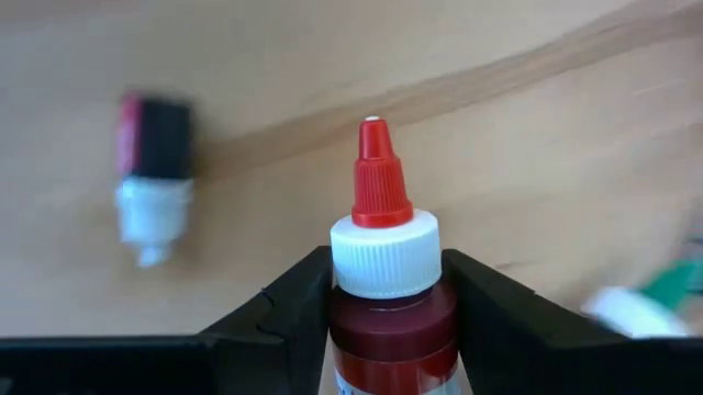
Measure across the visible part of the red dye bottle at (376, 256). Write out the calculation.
True size ≈ 2.5 cm
Edge pixels: (333, 259), (439, 254)
Apparent size = sqrt((439 - 333)^2 + (259 - 254)^2) = 106 px
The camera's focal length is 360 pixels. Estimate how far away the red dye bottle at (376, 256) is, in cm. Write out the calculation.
Depth = focal length * true size / apparent size = 360 * 2.5 / 106 = 8.5 cm
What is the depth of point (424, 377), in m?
0.080
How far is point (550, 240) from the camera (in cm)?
13.9
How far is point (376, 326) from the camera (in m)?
0.079
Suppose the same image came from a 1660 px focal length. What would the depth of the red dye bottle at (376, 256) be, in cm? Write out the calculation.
Depth = focal length * true size / apparent size = 1660 * 2.5 / 106 = 39.2 cm
